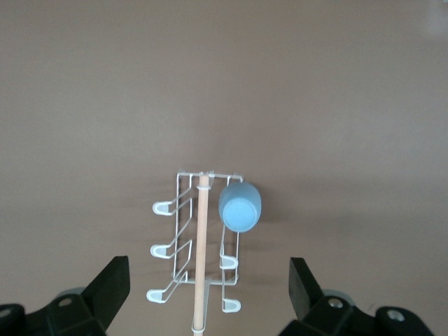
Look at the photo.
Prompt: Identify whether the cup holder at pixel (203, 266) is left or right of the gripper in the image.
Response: Left

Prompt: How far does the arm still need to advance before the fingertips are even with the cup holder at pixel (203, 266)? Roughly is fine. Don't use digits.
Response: Twenty-three centimetres

